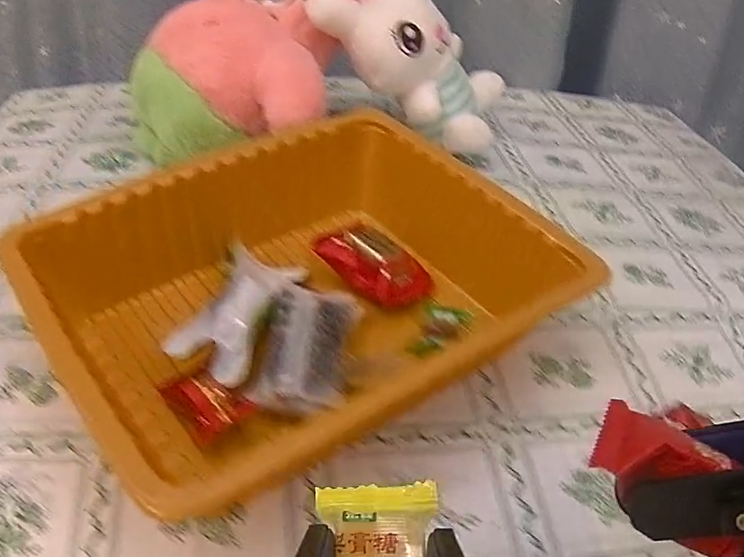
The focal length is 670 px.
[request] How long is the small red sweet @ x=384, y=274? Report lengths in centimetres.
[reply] 6.6 centimetres
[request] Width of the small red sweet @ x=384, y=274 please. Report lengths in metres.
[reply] 0.038 metres
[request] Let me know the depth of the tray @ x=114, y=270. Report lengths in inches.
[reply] 14.4 inches
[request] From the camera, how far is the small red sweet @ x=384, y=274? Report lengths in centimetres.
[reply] 38.1 centimetres
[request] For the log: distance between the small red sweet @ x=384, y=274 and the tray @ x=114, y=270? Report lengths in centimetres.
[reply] 15.8 centimetres
